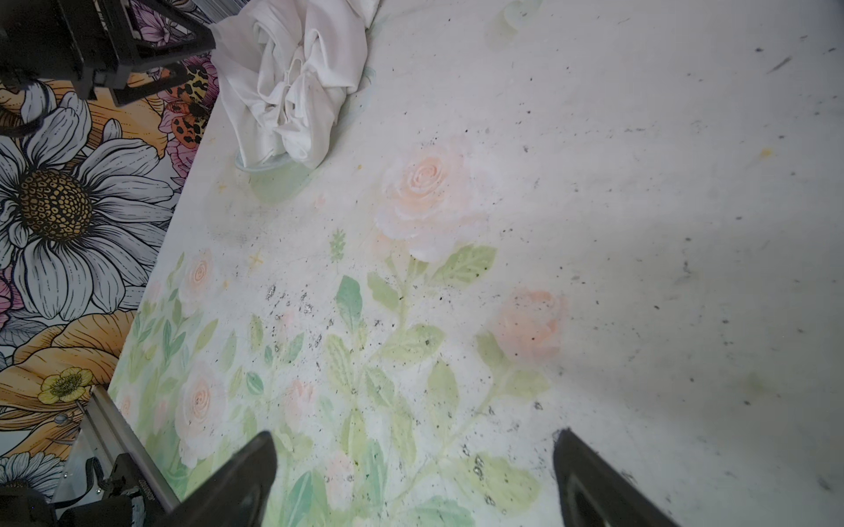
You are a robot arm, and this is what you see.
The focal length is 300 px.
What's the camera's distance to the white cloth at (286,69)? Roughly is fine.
34 cm.
